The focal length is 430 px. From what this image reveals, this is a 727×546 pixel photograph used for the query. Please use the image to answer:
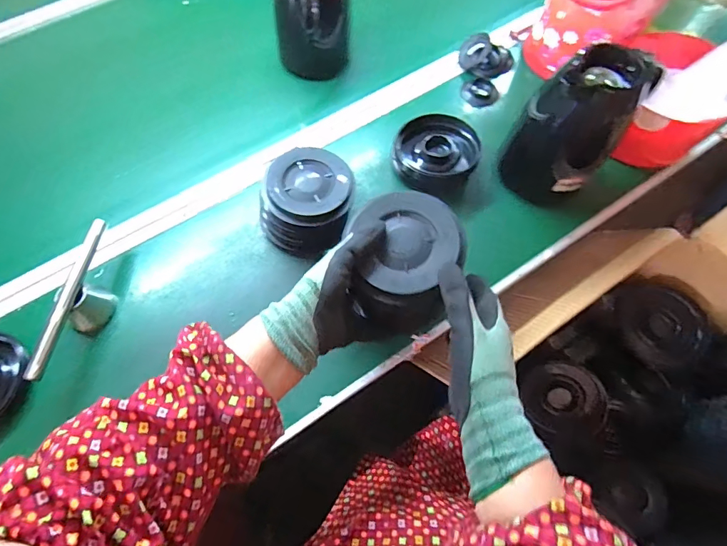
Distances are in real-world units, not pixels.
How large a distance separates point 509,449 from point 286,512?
2.843 feet

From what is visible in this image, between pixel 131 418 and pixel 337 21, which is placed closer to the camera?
pixel 131 418

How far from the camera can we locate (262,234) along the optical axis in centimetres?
60.6

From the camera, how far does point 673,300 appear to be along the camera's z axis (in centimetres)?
74.7

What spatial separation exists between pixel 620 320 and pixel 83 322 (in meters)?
0.82

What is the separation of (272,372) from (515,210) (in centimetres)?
44.3

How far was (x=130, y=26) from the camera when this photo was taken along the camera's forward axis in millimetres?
780

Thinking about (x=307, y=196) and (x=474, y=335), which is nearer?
(x=474, y=335)

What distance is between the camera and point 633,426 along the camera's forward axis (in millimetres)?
806

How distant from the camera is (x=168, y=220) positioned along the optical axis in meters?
0.61

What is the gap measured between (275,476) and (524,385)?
641mm

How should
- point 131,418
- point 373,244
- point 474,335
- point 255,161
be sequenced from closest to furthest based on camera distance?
1. point 131,418
2. point 474,335
3. point 373,244
4. point 255,161

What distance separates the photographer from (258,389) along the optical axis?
32.6 centimetres

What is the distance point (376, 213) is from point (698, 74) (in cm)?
57.5

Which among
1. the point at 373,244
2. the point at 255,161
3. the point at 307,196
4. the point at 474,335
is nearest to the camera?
the point at 474,335

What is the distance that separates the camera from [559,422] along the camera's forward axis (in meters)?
0.72

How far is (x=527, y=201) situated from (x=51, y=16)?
937mm

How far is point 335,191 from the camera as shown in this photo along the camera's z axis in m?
0.55

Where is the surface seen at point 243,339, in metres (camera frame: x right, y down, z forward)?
(-0.104, 0.056, 0.364)

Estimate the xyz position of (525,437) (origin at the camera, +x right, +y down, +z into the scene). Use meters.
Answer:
(0.115, 0.118, 0.332)

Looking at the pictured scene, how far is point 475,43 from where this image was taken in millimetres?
738

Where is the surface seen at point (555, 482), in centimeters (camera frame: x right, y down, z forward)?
(13.1, 14.3, 32.1)

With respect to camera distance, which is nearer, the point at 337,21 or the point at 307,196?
the point at 307,196
